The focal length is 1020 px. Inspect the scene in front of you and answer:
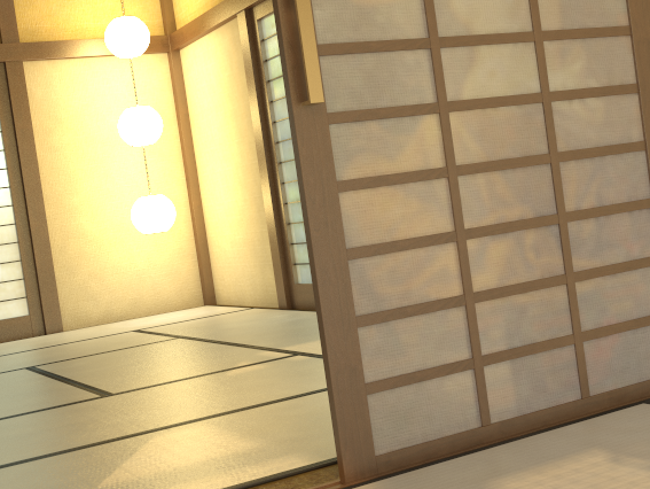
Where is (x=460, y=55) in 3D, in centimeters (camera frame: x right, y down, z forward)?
(38, -53, 289)

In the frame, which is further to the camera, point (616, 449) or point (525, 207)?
point (525, 207)

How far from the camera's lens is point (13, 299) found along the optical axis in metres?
8.13

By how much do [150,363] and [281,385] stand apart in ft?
4.86

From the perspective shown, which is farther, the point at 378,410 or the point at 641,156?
the point at 641,156

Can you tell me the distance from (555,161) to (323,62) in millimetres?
804

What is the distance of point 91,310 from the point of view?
27.6 feet

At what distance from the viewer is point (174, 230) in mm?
8801

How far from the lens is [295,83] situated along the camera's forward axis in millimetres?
2620

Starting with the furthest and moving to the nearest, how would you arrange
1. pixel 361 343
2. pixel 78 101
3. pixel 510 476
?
1. pixel 78 101
2. pixel 361 343
3. pixel 510 476

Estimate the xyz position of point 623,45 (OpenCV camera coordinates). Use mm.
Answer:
(925, -618, 3182)

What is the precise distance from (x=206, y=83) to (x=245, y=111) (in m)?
0.75

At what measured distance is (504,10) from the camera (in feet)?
9.73

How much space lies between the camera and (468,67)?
9.51 ft

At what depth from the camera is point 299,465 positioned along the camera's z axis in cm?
290

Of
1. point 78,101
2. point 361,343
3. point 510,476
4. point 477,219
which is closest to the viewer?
point 510,476

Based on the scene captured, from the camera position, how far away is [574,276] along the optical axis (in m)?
3.05

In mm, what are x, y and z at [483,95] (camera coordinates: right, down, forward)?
(452, -424, 2919)

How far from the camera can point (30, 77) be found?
8.25 meters

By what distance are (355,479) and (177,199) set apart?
20.9ft

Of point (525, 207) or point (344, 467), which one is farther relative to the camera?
point (525, 207)

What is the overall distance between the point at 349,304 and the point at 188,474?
75cm

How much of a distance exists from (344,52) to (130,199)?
616cm
